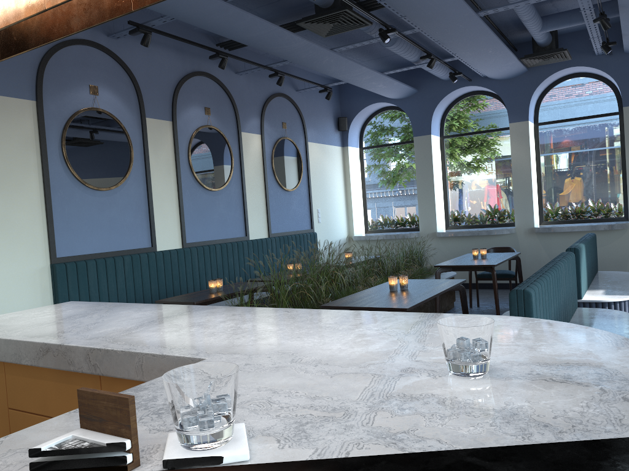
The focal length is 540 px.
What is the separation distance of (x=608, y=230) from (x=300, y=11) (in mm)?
5472

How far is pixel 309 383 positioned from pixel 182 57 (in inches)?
252

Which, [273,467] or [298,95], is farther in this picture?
[298,95]

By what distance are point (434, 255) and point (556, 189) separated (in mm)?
2241

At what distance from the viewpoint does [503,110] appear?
922cm

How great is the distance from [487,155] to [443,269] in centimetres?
389

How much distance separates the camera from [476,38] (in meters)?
6.49

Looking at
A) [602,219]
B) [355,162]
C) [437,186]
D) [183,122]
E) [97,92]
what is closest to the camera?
[97,92]

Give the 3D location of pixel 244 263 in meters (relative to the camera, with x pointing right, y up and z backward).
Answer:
(-0.96, -0.38, -7.50)

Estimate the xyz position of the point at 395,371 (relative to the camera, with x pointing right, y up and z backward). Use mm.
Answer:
(167, -279, -1118)

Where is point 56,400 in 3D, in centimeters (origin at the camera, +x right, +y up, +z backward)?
(-81, -52, -172)

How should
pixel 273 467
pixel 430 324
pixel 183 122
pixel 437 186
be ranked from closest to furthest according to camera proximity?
pixel 273 467 < pixel 430 324 < pixel 183 122 < pixel 437 186

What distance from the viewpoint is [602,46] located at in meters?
7.12

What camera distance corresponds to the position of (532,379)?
101 cm

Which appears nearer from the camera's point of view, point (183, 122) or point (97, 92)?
point (97, 92)

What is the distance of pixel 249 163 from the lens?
780 cm

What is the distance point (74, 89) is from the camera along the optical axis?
5.43m

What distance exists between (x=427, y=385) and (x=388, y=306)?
9.34 feet

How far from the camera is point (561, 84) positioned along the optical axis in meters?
8.75

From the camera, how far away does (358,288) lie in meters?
6.17

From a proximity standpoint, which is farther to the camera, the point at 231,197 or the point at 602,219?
the point at 602,219

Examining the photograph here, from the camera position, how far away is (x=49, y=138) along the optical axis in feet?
17.0

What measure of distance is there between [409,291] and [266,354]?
3.25 m
